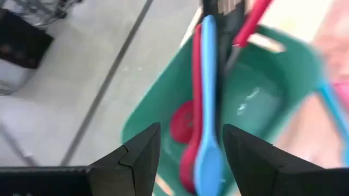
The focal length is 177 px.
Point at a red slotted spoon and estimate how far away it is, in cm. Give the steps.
Location: (185, 128)
Endpoints: (181, 105), (181, 143)
Apparent span = 143 - 105 = 38 px
True span ≈ 8.0 cm
Distance = focal length × true span / apparent span = 177 × 8.0 / 38 = 37.3 cm
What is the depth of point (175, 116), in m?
0.379
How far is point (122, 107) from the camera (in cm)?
149.7
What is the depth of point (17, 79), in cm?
213.6
